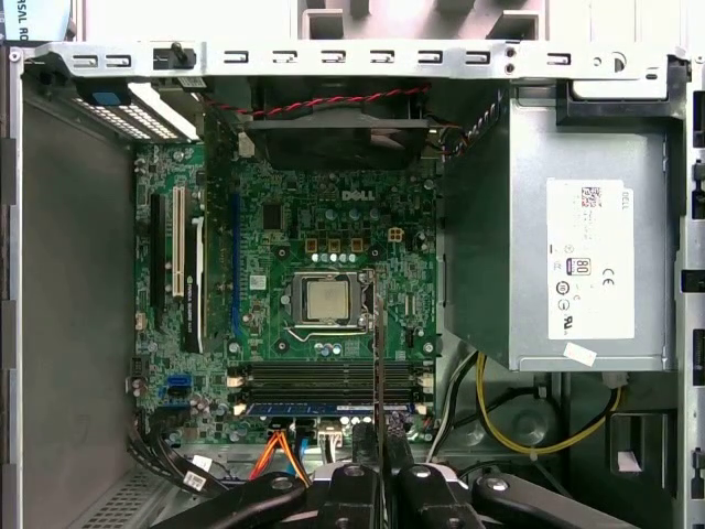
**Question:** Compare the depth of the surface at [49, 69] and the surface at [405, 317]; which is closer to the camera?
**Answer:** the surface at [49, 69]

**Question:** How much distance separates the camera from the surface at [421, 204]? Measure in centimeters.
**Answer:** 35.4 cm

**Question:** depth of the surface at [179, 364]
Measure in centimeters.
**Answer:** 35.1 cm

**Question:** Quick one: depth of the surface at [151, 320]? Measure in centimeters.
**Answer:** 35.1 cm

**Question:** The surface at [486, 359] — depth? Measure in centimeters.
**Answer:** 33.6 cm

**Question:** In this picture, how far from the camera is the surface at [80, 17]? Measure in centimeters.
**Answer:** 36.4 cm

